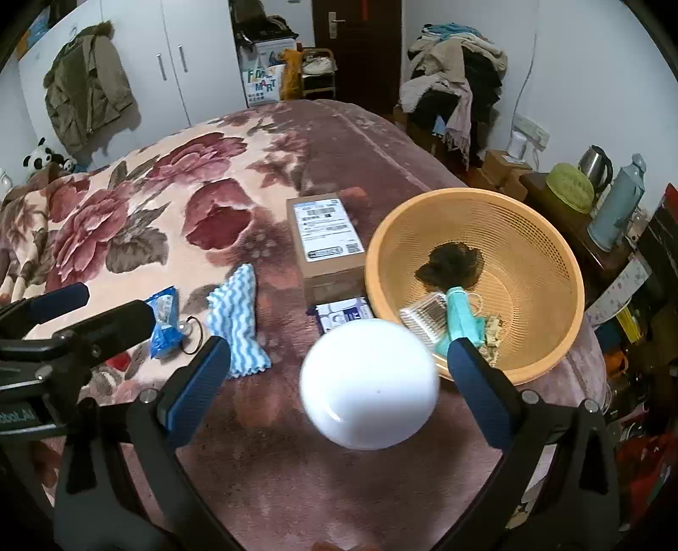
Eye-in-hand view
Operator: For my lab report, what is the width of the cardboard box at (323, 232) (mm)? Roughly is fine. Answer in a sentence.
Robot: In reality, the cardboard box at (323, 232) is 86 millimetres wide.
Operator: At what distance from the camera does the cardboard box at (323, 232) appear (mm)? Roughly is fine. Answer in a sentence.
Robot: The distance between the lens and the cardboard box at (323, 232) is 359 millimetres.
